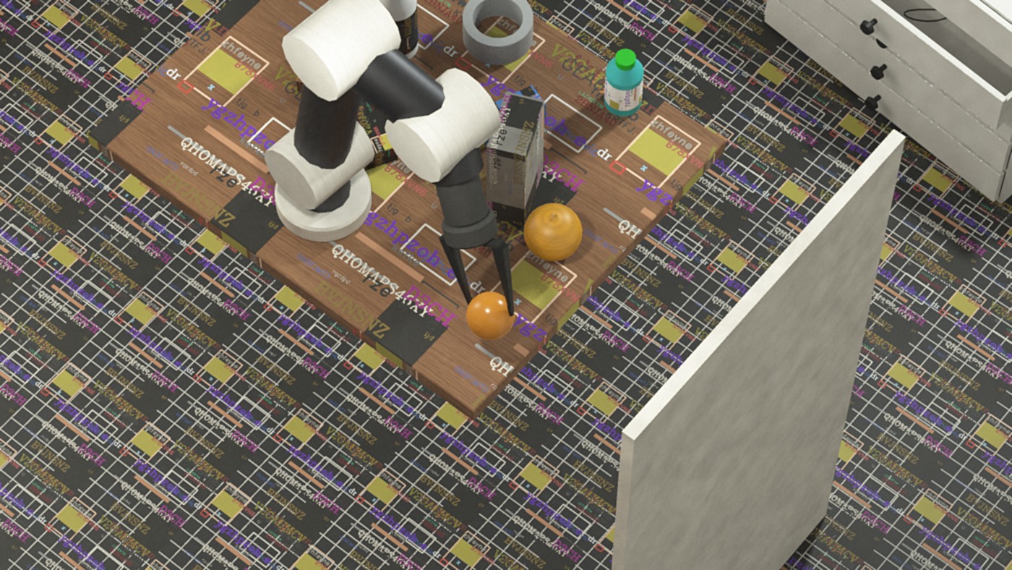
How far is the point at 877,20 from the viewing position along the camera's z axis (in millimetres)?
5201

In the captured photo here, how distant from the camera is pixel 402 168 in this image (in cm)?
438.5

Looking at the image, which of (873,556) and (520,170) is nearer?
(520,170)

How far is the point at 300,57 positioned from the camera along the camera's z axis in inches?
154.00

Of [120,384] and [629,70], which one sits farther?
[120,384]

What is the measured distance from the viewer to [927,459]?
5147 mm

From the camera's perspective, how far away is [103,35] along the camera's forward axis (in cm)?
560.7

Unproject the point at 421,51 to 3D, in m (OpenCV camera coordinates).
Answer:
(-0.128, -0.352, 4.493)

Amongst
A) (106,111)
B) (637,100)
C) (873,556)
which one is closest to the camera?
(637,100)

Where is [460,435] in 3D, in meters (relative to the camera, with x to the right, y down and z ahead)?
(-0.080, 0.262, 5.169)

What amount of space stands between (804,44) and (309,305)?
3.479 feet

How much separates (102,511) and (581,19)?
133.0 cm

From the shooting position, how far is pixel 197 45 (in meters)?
4.498

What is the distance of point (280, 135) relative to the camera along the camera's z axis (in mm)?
4414

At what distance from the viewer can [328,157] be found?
4.161 meters

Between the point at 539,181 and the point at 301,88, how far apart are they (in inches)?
15.34

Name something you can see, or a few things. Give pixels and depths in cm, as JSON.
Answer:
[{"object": "bottle", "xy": [624, 84], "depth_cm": 436.5}]

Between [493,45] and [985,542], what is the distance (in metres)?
1.311
